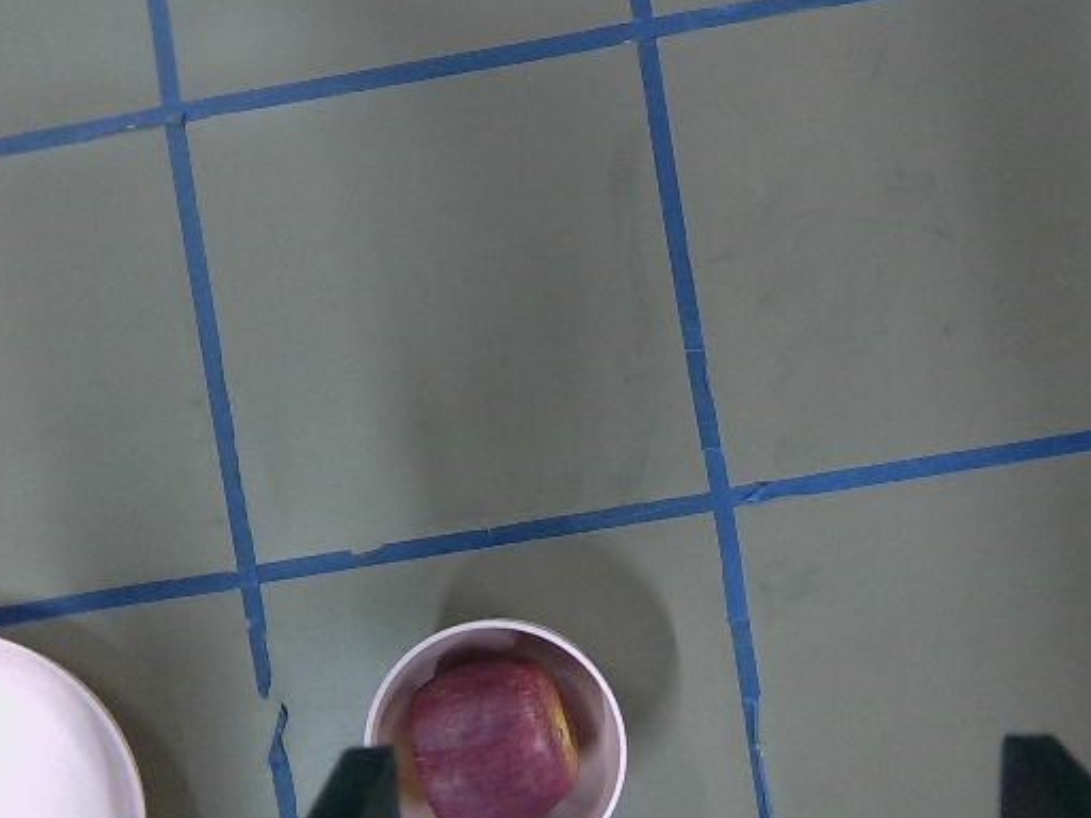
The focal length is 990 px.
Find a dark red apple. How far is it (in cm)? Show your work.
Pixel: (495, 750)
Endpoints: (419, 769), (567, 723)
Size in the image = √((567 - 419)² + (769 - 723)²) = 155 px
Real size ≈ 6.9 cm
Depth = focal length · real size / size in the image = 990 · 6.9 / 155 = 44.1 cm
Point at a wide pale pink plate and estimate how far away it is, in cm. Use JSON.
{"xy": [35, 767], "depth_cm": 50.8}
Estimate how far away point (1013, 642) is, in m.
0.494
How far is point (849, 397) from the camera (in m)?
0.497
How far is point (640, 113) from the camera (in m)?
0.499
